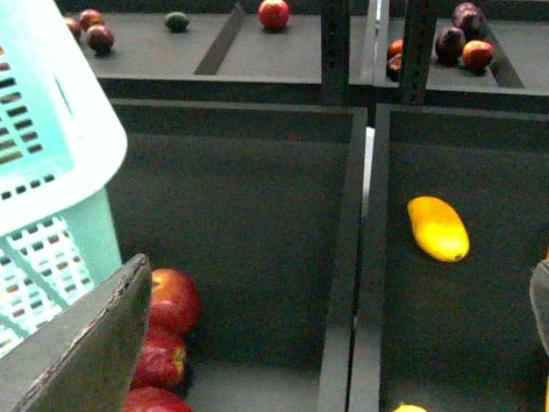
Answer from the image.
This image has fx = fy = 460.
If the gripper were to line up with the basket at column 0, row 154, would it shift left or right?
A) right B) left
-> B)
If the hand keeps moving straight where it points, how far until the fingertips are level with the basket at column 0, row 154?
A) 29.5 cm B) 60.8 cm
-> A)
